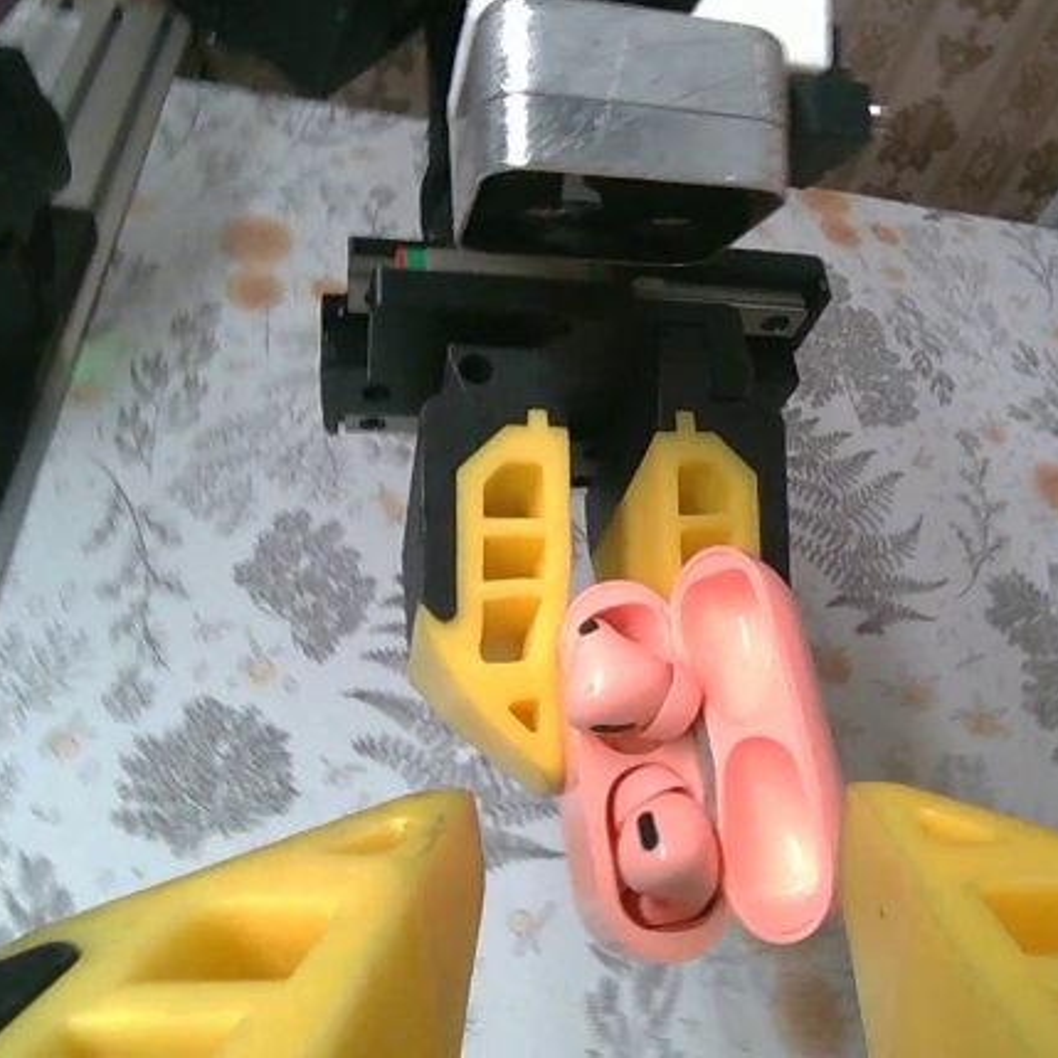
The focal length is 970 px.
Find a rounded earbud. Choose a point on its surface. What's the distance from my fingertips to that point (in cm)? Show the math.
Where the fingertips would meet: at (663, 832), depth ≈ 9.3 cm
Rounded earbud: at (669, 854), depth ≈ 14.0 cm
Ahead = object depth − fingertip depth = 14.0 − 9.3 = 4.7 cm
Right of the fingertips ≈ 0.2 cm
Down from the fingertips ≈ 2.1 cm
Straight-line distance = √(ahead² + right² + down²) = √(4.7² + 0.2² + 2.1²) = 5.2 cm
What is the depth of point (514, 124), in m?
0.117
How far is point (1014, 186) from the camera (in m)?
0.845
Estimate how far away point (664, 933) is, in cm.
14.4
